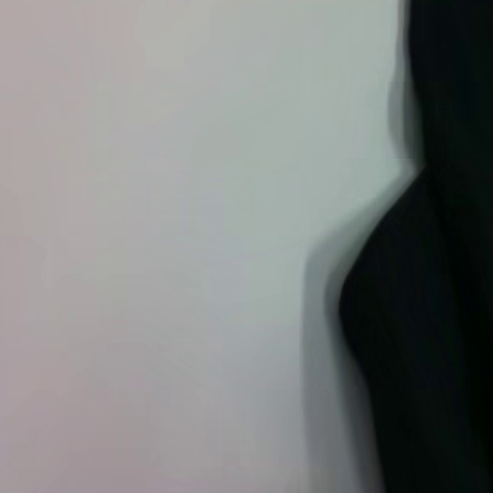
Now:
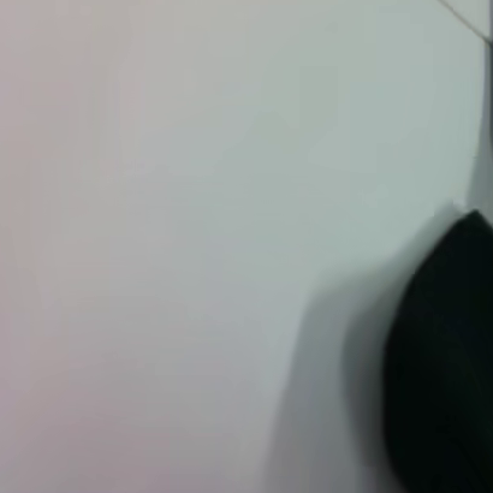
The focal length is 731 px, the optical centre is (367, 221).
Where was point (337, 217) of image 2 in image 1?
[204, 112]
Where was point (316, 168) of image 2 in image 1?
[176, 55]
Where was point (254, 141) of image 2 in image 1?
[87, 19]
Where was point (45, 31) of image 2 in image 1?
out of view
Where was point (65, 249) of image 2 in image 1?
out of view
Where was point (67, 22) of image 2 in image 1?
out of view
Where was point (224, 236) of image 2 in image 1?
[43, 133]
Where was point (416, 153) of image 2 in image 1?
[310, 40]
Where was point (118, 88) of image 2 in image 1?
out of view
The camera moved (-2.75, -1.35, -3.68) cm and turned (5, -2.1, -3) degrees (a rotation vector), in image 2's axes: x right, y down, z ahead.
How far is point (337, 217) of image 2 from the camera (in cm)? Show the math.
In image 1: (204, 112)
Lens distortion: small
With the camera's turn undone = (204, 112) rotated by (-5, 2.1, 3) degrees = (237, 170)
Shift in x = 237 − 337 = -100 px
Pixels from centre = 237 − 367 = -130 px
Depth = (focal length × move right − pixels from centre × move ahead) ÷ shift = (731 × (-2.75) − (-130) × (-3.68)) ÷ (-100) = (-2010.25 − 478.4) ÷ (-100) = -2488.65 ÷ (-100) = 24.9 cm
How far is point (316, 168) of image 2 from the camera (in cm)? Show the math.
In image 1: (176, 55)
Lens distortion: small
With the camera's turn undone = (176, 55) rotated by (-5, 2.1, 3) degrees = (214, 113)
Shift in x = 214 − 316 = -102 px
Pixels from centre = 214 − 367 = -153 px
Depth = (focal length × move right − pixels from centre × move ahead) ÷ shift = (731 × (-2.75) − (-153) × (-3.68)) ÷ (-102) = (-2010.25 − 563.04) ÷ (-102) = -2573.29 ÷ (-102) = 25.2 cm
